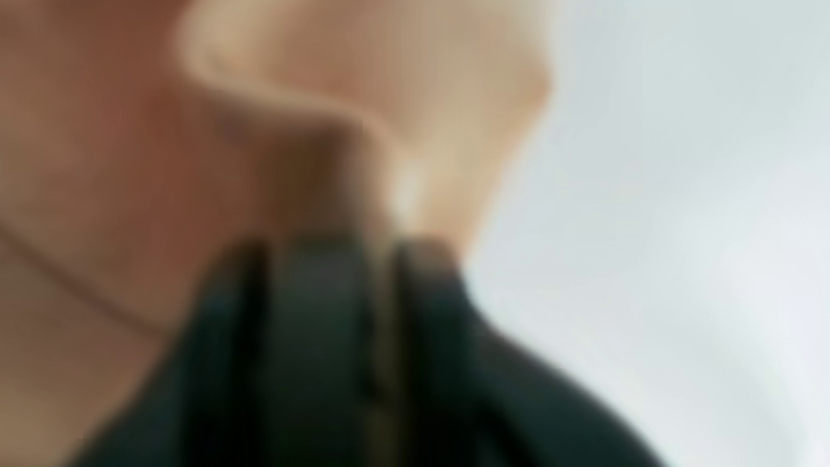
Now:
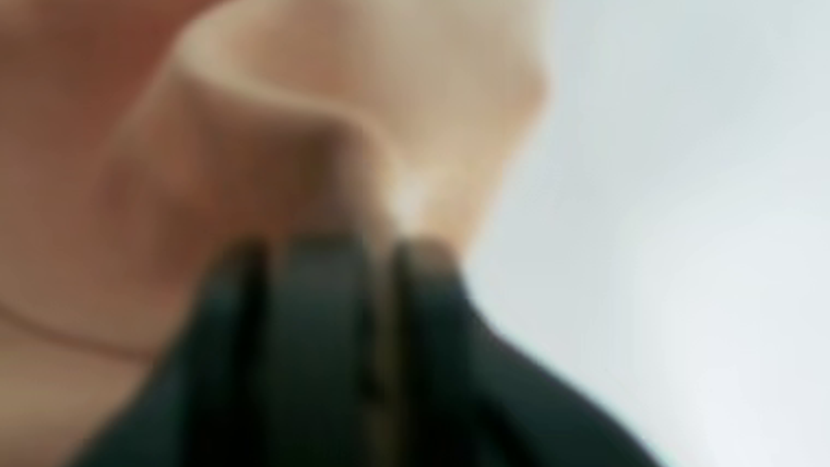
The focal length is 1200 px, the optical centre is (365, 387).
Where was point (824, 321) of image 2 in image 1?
out of view
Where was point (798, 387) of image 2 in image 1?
out of view
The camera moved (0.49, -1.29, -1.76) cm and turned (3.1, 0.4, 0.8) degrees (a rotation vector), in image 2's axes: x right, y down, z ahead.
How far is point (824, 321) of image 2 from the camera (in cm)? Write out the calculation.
Same point in image 1: out of view, so can't triangulate
Depth ≈ 23.1 cm
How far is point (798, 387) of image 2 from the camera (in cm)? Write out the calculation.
Same point in image 1: out of view, so can't triangulate
Depth ≈ 23.2 cm
